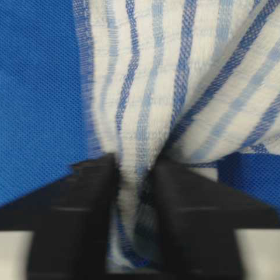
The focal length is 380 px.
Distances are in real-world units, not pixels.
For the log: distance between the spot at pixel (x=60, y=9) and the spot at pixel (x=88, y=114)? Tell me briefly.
About 5.7 centimeters apart.
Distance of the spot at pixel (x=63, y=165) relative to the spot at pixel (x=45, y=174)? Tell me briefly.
Somewhere around 1.0 centimeters.
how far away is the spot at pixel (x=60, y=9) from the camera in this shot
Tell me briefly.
19.0 centimeters or so.
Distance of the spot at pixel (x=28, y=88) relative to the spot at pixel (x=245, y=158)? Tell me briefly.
10.9 centimeters
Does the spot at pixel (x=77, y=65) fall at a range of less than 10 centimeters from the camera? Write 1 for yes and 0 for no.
0
